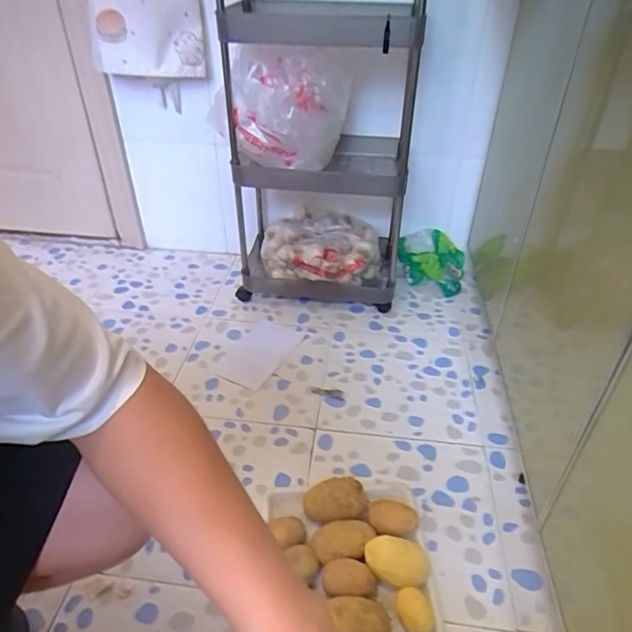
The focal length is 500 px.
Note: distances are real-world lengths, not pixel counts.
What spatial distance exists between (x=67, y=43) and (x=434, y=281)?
99.7 centimetres

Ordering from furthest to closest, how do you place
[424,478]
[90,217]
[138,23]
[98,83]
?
[90,217] → [98,83] → [138,23] → [424,478]

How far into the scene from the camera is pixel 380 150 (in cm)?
115.7

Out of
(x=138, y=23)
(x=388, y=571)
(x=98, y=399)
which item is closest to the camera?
(x=98, y=399)

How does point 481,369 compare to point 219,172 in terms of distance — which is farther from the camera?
point 219,172

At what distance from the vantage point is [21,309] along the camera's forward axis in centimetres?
30.7

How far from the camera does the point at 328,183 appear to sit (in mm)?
1009

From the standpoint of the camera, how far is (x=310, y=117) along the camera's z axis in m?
0.94

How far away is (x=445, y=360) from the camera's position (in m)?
1.07

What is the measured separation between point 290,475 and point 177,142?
2.730ft

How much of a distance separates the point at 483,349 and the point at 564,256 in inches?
14.69

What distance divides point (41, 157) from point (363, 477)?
107.6 centimetres

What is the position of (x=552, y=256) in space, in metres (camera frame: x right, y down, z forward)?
(0.605, -0.153, 1.273)

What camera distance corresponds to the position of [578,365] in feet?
3.56

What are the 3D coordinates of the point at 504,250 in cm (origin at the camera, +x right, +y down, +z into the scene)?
(47.7, -16.6, 126.2)

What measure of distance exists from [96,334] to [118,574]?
491 mm

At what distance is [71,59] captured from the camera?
1101 millimetres

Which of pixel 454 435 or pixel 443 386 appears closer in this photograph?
pixel 454 435

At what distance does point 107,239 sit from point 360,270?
2.359ft

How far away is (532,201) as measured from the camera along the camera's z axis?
1167mm

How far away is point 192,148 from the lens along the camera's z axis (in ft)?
3.96

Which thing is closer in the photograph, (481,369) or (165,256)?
(481,369)

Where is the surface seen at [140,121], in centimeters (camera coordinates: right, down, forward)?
(-41.9, -46.3, 118.8)
